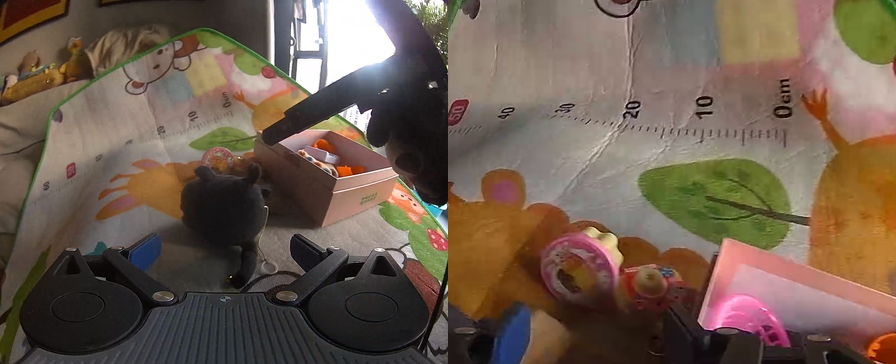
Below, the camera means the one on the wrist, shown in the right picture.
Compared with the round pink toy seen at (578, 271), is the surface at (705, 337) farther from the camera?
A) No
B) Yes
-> A
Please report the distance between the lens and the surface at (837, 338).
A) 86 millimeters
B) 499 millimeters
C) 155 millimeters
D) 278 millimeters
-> D
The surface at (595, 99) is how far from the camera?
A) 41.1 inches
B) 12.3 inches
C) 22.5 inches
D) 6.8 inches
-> C
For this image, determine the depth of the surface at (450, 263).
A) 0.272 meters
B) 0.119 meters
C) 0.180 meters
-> A
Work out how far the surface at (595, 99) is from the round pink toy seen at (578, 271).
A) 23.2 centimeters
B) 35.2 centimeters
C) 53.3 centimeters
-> B
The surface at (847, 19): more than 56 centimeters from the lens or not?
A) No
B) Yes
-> A
